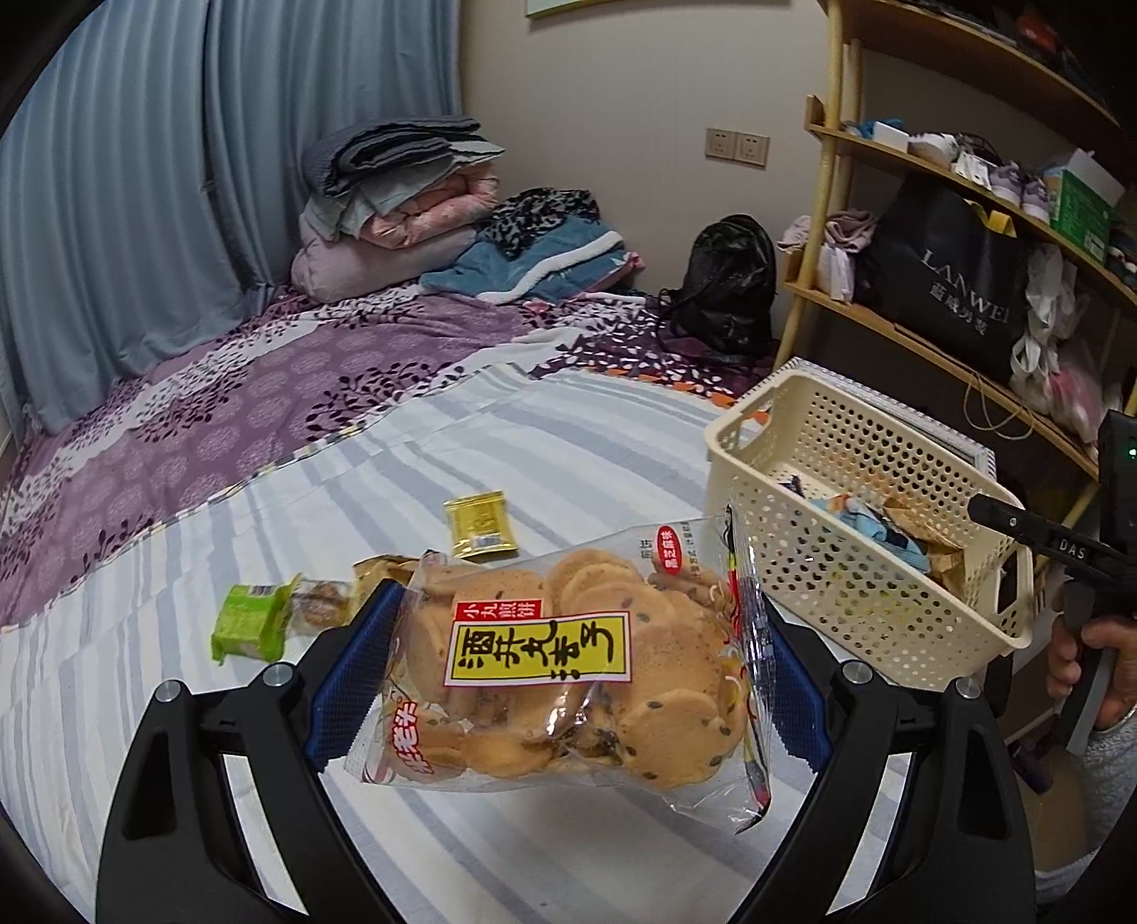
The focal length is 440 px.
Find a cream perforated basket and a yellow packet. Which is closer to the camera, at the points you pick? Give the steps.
Cream perforated basket: at (831, 576), depth ≈ 24.6 cm
Yellow packet: at (480, 524), depth ≈ 35.4 cm
Comparison: 24.6 < 35.4
Answer: cream perforated basket
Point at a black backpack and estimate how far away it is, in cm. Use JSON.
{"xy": [724, 300], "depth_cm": 82.4}
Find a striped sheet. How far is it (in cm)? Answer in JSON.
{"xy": [617, 447], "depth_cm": 45.5}
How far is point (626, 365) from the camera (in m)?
0.813
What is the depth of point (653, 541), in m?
0.103
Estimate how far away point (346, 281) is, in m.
1.074
